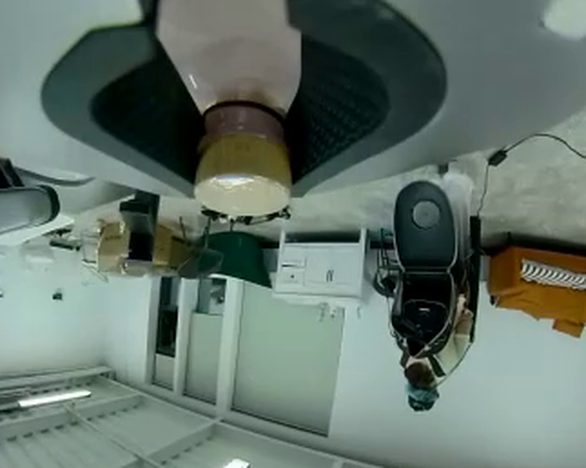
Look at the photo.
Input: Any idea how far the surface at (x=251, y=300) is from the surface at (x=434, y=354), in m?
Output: 2.82 meters.
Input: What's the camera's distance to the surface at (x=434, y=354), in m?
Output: 1.25 meters.
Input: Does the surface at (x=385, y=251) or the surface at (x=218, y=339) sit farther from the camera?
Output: The surface at (x=218, y=339).
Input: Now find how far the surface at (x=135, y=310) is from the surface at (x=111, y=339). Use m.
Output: 0.92 meters.
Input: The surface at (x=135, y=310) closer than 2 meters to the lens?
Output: No.
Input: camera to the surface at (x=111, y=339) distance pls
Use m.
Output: 4.20 meters.
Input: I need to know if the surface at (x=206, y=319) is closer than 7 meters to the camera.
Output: Yes.
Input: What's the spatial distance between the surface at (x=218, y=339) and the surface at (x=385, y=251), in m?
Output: 2.64 meters.
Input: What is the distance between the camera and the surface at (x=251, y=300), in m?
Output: 3.72 meters.
